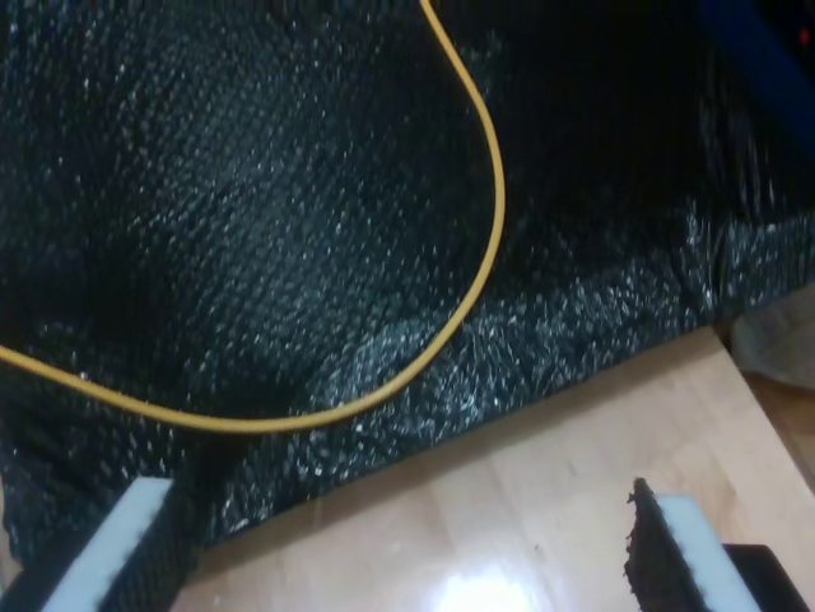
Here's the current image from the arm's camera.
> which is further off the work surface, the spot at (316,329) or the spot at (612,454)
spot at (316,329)
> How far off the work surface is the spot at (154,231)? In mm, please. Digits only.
19
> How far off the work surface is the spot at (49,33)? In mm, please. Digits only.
17
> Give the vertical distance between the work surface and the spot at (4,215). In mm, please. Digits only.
18
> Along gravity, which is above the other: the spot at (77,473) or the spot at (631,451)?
spot at (77,473)
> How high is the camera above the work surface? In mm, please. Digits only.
417
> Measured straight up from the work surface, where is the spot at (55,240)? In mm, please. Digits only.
19
